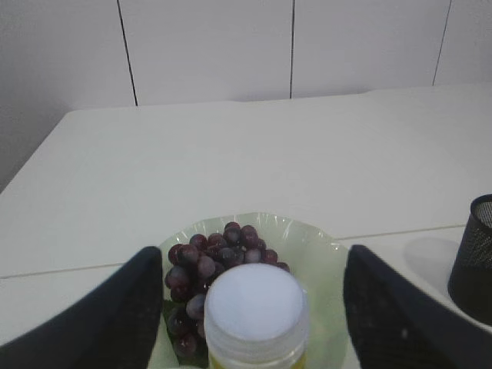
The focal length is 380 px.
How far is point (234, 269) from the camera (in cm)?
15.9
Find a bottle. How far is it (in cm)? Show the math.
Position in the image: (257, 310)
Opposite edges: (204, 316), (308, 316)
Apparent size = 308 - 204 = 104 px
Real size ≈ 3.9 cm
Depth = focal length · real size / apparent size = 380 · 3.9 / 104 = 14.2 cm
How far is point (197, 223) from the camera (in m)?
0.426
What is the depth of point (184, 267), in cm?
31.4
